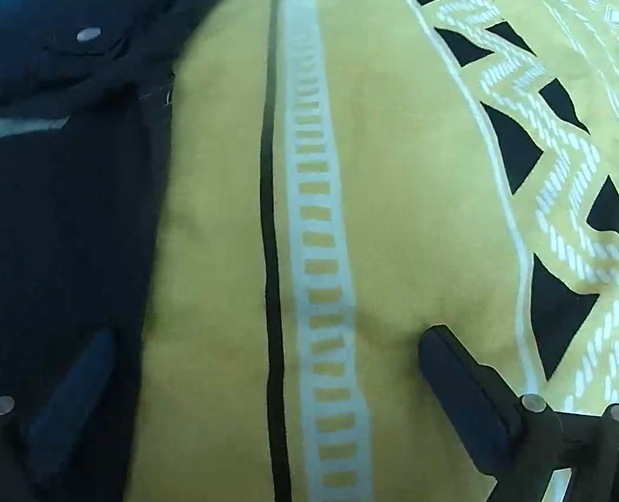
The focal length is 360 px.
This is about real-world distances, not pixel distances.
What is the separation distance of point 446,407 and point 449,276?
0.040 m

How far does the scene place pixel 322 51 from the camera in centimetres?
15.3

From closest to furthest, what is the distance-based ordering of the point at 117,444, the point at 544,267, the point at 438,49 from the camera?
the point at 117,444
the point at 544,267
the point at 438,49

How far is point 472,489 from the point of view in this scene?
8.1cm

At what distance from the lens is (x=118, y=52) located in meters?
0.148

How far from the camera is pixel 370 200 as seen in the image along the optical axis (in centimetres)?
11.7

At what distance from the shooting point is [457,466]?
85mm

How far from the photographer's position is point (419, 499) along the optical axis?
8.1 cm

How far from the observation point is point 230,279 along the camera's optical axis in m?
0.105

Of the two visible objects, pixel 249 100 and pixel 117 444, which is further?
pixel 249 100

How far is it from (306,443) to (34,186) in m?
0.140

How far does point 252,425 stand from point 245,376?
0.56 inches

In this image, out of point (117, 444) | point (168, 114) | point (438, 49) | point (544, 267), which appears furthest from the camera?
point (438, 49)

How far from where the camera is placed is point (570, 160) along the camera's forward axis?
0.436 feet

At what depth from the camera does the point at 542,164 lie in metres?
0.130

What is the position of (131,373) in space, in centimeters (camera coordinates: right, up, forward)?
(-5.1, -3.7, 9.3)

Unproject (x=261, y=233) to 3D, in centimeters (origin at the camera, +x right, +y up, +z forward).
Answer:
(-1.5, 0.5, 11.1)

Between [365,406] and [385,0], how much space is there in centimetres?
21.7

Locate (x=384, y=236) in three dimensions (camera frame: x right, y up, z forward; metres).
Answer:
(0.023, 0.004, 0.111)

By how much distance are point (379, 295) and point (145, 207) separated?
3.24 inches

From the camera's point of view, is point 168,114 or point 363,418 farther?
point 168,114

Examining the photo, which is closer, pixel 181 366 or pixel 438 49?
pixel 181 366

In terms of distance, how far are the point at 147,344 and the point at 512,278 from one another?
0.117 meters
